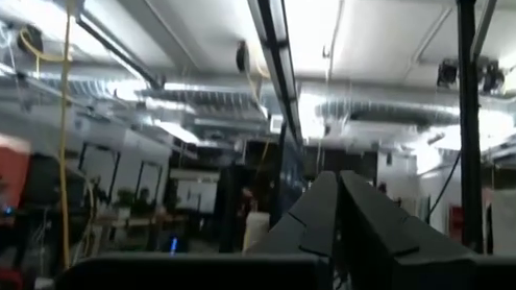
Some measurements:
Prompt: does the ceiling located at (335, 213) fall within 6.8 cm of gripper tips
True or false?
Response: true

